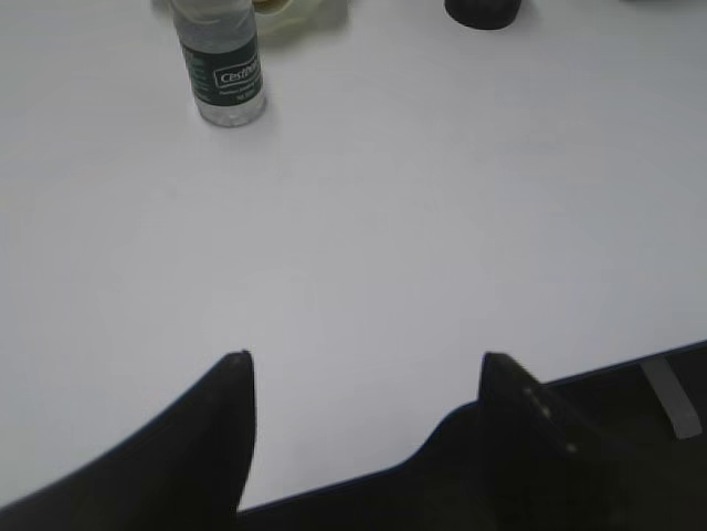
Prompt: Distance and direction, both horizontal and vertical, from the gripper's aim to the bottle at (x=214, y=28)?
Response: You point straight at the bottle at (x=214, y=28) after moving 9.8 cm left and 7.7 cm up.

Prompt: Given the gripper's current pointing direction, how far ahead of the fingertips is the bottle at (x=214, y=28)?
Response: For the fingertips to be even with the bottle at (x=214, y=28), the arm must advance 29.6 cm.

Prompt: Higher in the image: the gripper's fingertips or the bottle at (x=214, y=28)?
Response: The bottle at (x=214, y=28) is higher in the image.

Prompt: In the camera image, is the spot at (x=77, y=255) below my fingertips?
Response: No.

